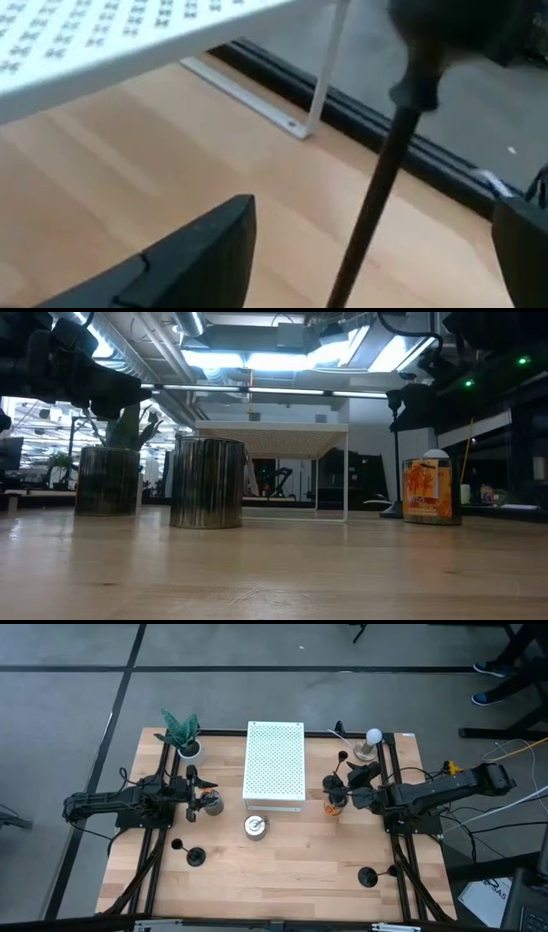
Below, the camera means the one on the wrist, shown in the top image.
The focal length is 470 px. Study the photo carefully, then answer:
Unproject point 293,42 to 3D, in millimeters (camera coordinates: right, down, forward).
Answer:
(105, -559, 2336)

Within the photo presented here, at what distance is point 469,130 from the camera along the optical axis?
1.951 metres

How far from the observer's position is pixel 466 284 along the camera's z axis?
294 mm

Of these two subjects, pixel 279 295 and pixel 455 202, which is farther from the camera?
pixel 455 202

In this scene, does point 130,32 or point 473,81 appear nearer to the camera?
point 130,32

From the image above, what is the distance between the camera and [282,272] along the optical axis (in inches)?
11.23

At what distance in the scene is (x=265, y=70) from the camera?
42.7 cm

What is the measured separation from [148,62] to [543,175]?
318 millimetres

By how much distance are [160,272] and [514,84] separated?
2646 mm

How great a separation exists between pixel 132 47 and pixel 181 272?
14.3cm

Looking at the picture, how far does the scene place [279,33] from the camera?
2.376 m

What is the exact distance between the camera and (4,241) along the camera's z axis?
0.279 meters

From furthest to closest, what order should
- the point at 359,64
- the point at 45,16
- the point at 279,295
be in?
1. the point at 359,64
2. the point at 279,295
3. the point at 45,16

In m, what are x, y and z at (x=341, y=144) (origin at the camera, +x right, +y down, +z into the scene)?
(0.056, -0.008, 0.383)

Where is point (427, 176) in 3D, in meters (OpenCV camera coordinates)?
(0.122, 0.018, 0.360)

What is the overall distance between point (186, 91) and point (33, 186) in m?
0.143

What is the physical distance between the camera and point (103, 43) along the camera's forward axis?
19.3 centimetres

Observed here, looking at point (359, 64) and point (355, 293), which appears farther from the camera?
point (359, 64)

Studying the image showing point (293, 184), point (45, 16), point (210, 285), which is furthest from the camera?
point (293, 184)

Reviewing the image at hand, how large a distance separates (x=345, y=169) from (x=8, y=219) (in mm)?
221

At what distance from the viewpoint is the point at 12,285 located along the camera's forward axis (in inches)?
10.24

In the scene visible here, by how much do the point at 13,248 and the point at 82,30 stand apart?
0.143 m

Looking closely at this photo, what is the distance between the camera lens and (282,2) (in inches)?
10.00
